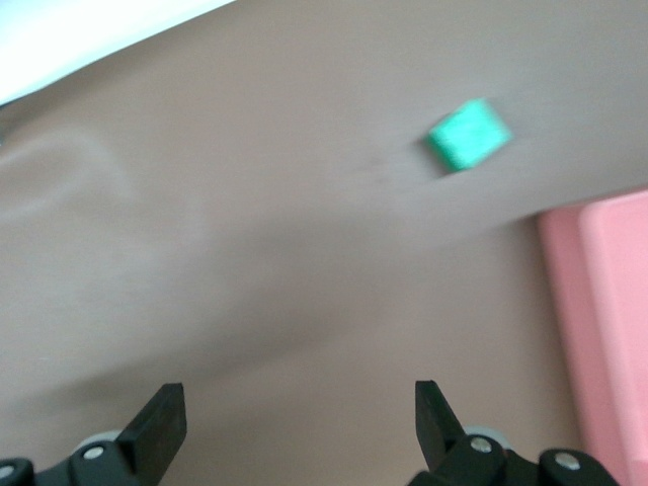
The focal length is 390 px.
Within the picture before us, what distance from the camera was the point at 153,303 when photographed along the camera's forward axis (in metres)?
0.46

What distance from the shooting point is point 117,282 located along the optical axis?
465mm

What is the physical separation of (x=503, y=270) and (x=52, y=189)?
527mm

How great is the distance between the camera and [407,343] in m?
0.45

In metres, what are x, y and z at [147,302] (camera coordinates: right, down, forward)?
(-0.214, 0.069, 0.465)

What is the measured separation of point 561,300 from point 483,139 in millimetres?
194

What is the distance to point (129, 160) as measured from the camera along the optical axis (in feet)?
1.47

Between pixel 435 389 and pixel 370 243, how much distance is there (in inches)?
11.92

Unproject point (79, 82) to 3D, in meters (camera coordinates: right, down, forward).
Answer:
(-0.281, -0.184, 0.441)

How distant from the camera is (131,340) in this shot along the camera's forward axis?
1.550 ft

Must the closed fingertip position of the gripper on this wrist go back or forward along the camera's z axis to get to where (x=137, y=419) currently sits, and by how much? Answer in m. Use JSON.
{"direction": "back", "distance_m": 0.045}

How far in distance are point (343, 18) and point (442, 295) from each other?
1.035 feet

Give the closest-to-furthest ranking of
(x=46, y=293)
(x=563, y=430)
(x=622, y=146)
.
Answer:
(x=622, y=146) → (x=563, y=430) → (x=46, y=293)

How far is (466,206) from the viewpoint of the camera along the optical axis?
0.42m

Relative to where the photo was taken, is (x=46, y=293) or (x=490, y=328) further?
(x=46, y=293)

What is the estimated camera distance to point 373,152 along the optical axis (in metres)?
0.42

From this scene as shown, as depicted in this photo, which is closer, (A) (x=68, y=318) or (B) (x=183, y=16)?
(B) (x=183, y=16)

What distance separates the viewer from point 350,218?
434 mm

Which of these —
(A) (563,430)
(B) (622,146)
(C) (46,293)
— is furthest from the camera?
(C) (46,293)

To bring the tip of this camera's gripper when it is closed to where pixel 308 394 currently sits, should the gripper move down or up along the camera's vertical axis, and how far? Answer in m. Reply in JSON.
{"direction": "down", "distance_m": 0.117}

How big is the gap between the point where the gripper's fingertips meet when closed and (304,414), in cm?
33.4

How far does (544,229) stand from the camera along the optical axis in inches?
16.22

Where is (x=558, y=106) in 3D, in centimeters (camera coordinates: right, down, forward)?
(24.0, -14.3, 40.2)

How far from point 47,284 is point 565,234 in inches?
22.78

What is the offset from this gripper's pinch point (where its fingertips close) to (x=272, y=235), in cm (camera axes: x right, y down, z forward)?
(-5.0, -7.0, 28.0)

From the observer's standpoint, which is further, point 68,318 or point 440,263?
point 68,318

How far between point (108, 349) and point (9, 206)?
20.9 cm
